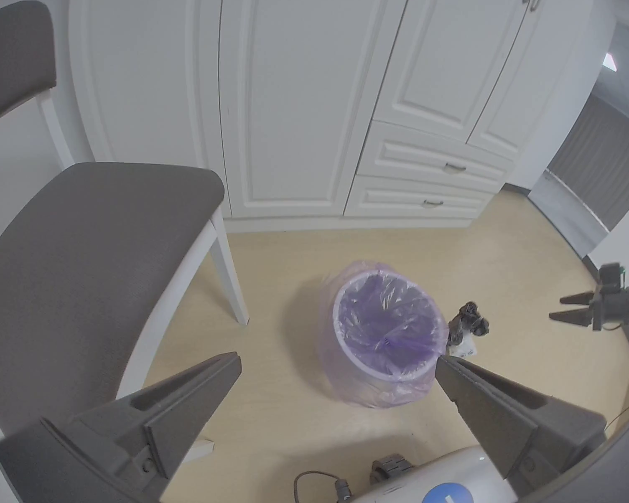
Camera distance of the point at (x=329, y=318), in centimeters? 39.1 cm
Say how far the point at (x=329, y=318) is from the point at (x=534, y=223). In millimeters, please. 2215 mm
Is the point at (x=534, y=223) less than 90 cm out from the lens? No
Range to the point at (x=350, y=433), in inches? 16.5 in
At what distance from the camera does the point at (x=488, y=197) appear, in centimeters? 87.0 cm
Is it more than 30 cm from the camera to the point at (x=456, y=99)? Yes
